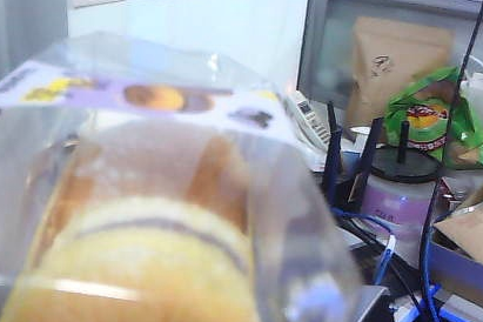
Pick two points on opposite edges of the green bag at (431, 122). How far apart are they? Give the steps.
Real size ≈ 17.9 cm
Endpoints: (412, 83), (454, 167)
Size in pixels = √((454 - 412)² + (167 - 83)²) = 94 px
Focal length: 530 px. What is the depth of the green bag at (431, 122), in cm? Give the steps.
Depth = focal length · real size / size in pixels = 530 · 17.9 / 94 = 100.9 cm
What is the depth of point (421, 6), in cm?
117.6
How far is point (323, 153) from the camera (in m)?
1.134
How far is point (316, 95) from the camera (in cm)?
142.4
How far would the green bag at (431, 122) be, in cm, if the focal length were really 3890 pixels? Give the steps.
Depth = focal length · real size / size in pixels = 3890 · 17.9 / 94 = 740.8 cm
